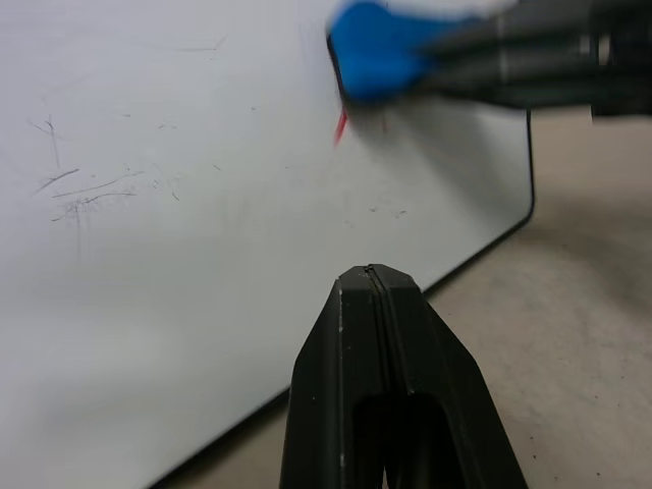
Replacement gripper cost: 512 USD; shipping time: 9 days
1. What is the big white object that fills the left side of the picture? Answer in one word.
Whiteboard
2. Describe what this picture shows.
A black gripper points toward a white board with dark scuffs and a small red mark, while a blurry dark arm at the upper right holds something blue against the board, with a beige surface beyond its edge.
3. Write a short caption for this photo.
A robot's-eye view of a scuffed whiteboard with a blurry blue object held against it.
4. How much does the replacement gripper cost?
512 USD
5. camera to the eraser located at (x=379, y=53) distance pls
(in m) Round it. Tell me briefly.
Relative to the camera, the eraser located at (x=379, y=53) sits at a depth of 0.13 m.
